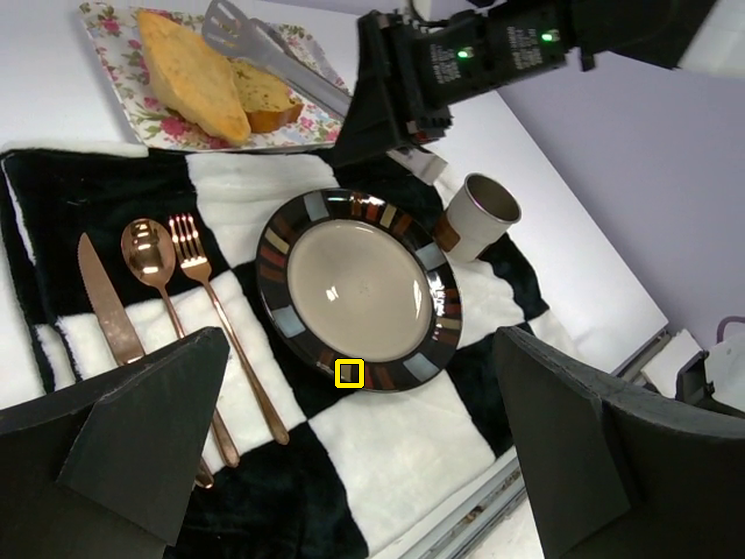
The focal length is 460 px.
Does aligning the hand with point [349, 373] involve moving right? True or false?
False
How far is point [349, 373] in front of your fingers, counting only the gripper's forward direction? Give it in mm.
107 millimeters
